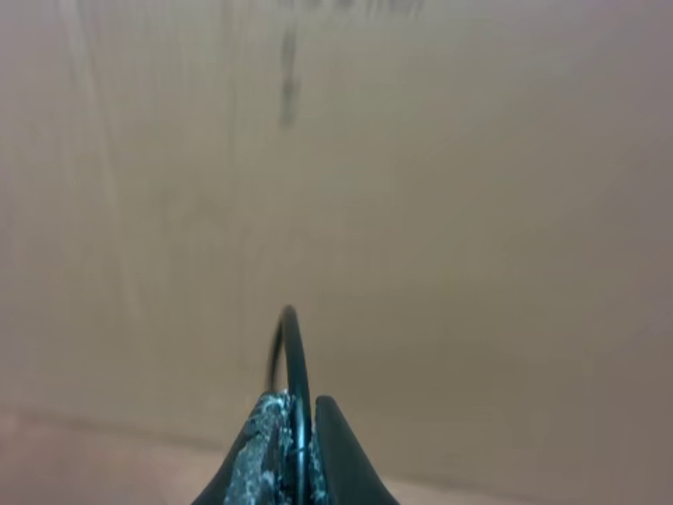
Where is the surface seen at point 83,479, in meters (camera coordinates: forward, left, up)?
(0.631, 0.365, -0.327)

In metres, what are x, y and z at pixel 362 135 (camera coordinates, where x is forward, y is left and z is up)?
(0.395, -0.022, 0.101)

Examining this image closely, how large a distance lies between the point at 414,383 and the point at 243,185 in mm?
317

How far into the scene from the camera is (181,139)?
415 mm

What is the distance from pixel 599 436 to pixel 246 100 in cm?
56.7

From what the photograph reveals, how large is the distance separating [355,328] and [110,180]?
308mm

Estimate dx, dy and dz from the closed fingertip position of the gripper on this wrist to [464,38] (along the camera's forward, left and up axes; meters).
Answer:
(0.250, -0.102, 0.195)

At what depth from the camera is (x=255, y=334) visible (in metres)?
0.547

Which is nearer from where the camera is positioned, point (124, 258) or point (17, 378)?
point (124, 258)

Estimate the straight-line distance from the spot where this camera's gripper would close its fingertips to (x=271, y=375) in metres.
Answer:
0.514

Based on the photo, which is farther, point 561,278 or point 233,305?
point 233,305

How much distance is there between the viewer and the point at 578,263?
440 millimetres

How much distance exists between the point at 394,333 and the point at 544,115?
0.268 m

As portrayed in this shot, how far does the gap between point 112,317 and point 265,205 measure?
0.276 meters

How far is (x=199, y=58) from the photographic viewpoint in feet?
1.221

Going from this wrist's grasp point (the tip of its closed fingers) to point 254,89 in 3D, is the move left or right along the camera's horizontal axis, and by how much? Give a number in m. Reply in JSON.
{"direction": "left", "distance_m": 0.064}

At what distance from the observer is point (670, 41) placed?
332 millimetres

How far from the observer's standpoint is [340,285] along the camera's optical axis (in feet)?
1.606

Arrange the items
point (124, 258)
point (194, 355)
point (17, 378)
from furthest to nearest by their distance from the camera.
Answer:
point (17, 378)
point (194, 355)
point (124, 258)

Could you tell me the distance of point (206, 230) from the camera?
0.470m

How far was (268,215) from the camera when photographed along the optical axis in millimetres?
451

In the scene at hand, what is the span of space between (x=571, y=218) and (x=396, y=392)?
292mm

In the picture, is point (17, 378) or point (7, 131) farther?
point (17, 378)

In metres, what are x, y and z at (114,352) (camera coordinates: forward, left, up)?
(0.600, 0.302, -0.137)

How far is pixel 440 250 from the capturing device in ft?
1.479

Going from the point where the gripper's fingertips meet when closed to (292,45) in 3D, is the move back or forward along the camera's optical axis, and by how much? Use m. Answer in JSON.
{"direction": "forward", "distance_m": 0.264}

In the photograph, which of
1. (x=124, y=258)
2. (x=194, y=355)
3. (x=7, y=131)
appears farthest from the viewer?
(x=194, y=355)
